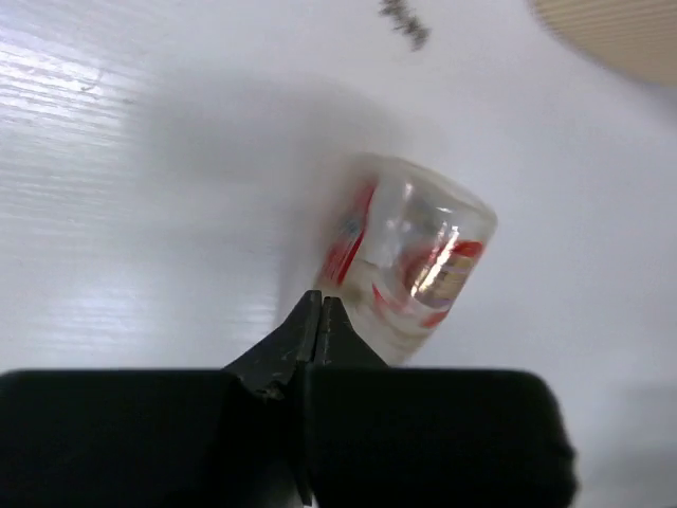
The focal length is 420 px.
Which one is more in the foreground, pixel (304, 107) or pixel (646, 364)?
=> pixel (304, 107)
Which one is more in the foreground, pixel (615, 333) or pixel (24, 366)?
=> pixel (24, 366)
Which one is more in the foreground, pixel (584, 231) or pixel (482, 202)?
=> pixel (482, 202)
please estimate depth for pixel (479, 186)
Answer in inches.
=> 10.1
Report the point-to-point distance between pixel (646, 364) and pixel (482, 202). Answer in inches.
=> 11.1
